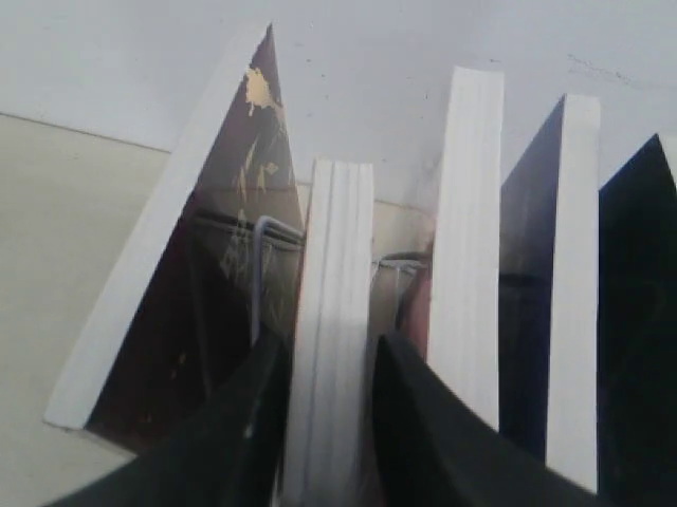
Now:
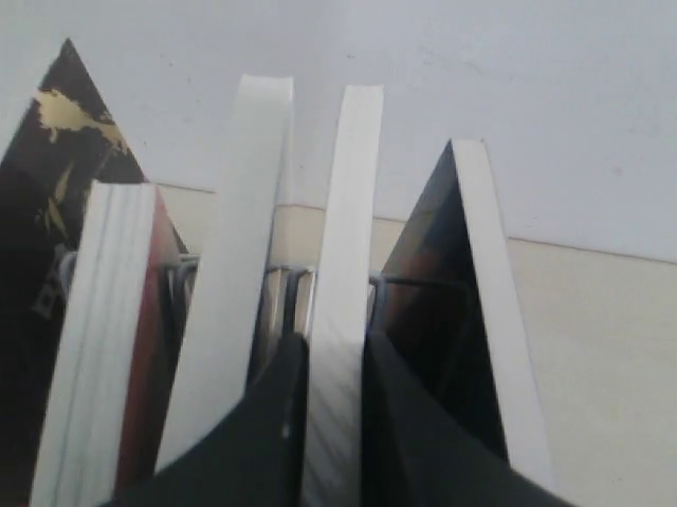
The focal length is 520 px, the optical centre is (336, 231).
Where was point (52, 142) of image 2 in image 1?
[250, 115]
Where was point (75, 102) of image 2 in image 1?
[266, 83]
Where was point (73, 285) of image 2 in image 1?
[301, 240]
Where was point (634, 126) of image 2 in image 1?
out of view
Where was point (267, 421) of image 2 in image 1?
on the gripper
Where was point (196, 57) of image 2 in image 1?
[338, 53]
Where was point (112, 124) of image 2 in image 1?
[281, 107]
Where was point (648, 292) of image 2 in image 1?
out of view
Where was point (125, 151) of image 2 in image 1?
[284, 133]
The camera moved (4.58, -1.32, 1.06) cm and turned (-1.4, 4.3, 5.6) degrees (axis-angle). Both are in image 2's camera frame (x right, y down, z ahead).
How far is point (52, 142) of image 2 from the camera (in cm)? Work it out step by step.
In image 1: (250, 115)
Lens distortion: small
With the camera's turn undone = (250, 115) rotated by (1.4, -4.3, -5.6) degrees = (197, 111)
Parallax in x = 197 − 52 = 145 px
Pixels from centre = 197 − 336 = -139 px
Depth = (focal length × move right − pixels from centre × move ahead) ÷ parallax = (520 × 4.58 − (-139) × 1.06) ÷ 145 = (2381.6 − (-147.34)) ÷ 145 = 2528.94 ÷ 145 = 17.4 cm
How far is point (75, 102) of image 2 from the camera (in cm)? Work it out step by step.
In image 1: (266, 83)
Lens distortion: small
With the camera's turn undone = (266, 83) rotated by (1.4, -4.3, -5.6) degrees = (210, 77)
Parallax in x = 210 − 75 = 135 px
Pixels from centre = 210 − 336 = -126 px
Depth = (focal length × move right − pixels from centre × move ahead) ÷ parallax = (520 × 4.58 − (-126) × 1.06) ÷ 135 = (2381.6 − (-133.56)) ÷ 135 = 2515.16 ÷ 135 = 18.6 cm
